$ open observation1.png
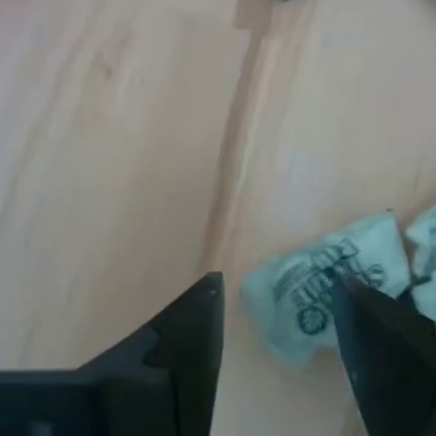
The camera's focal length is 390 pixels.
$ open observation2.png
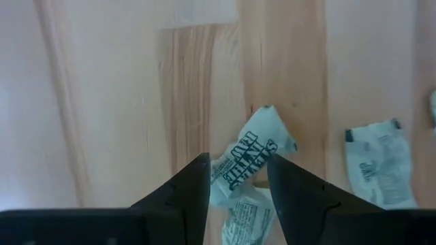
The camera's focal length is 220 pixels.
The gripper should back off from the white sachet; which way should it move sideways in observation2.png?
left
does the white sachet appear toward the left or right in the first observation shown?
right
